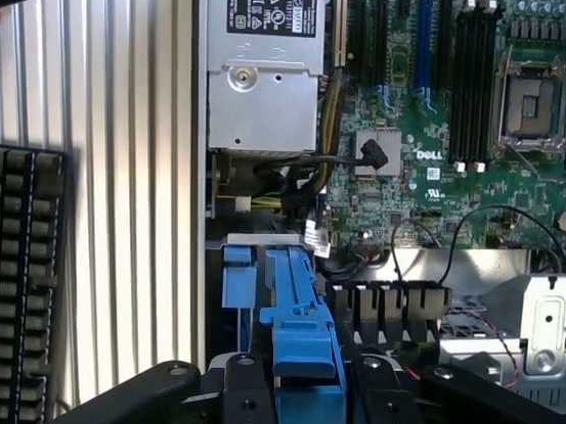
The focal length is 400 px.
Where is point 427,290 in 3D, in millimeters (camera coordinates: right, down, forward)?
(119, 65, 333)

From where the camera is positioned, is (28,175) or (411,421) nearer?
(411,421)

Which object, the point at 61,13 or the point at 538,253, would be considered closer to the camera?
the point at 61,13

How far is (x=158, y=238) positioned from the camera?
1.305ft

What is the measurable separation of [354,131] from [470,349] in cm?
21.8

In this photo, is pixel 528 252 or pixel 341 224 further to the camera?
pixel 528 252

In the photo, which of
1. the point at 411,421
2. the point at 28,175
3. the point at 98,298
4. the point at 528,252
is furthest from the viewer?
the point at 528,252

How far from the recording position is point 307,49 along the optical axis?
9.11 inches

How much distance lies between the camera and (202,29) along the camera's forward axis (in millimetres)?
220

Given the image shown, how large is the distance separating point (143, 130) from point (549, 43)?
406 millimetres

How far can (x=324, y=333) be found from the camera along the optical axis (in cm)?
12.2

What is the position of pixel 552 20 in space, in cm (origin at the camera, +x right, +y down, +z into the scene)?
(26.3, -18.7, 40.4)

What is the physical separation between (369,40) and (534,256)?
0.956 feet

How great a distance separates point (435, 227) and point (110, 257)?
0.33 m

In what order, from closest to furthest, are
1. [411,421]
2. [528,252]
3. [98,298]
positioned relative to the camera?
[411,421], [98,298], [528,252]

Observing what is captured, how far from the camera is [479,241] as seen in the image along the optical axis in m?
0.42

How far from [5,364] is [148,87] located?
0.951 feet

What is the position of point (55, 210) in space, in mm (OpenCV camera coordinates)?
(-207, -1, 357)

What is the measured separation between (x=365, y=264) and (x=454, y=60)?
0.21 metres

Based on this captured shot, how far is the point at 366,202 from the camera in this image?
39.8 cm

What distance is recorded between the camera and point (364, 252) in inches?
15.73

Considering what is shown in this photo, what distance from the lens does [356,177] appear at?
39.4 centimetres

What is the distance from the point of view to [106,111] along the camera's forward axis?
381 millimetres
